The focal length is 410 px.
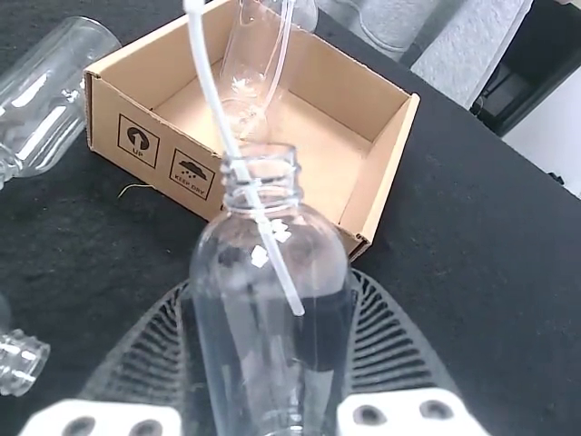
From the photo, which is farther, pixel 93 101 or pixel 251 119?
pixel 251 119

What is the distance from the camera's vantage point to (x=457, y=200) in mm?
313

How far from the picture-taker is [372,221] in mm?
190

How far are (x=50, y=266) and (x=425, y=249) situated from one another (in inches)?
8.46

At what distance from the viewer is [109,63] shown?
0.621 ft

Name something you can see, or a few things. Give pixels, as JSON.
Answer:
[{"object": "clear bottle", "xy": [268, 300]}]

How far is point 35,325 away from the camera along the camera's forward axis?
0.549ft

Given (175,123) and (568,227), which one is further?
(568,227)

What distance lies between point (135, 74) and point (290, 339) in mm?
160

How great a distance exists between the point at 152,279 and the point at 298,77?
173 millimetres

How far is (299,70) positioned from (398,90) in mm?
67

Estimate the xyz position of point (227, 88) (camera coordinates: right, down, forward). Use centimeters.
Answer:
(-3.7, -7.9, 26.4)

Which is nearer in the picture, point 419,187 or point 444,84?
point 419,187

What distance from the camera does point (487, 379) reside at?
0.767 feet

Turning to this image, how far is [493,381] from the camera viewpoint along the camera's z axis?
234 millimetres

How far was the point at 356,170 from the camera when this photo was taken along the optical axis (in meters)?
0.283

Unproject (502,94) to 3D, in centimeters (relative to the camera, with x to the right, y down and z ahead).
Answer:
(41.8, -22.5, 79.5)

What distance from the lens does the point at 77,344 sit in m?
0.169
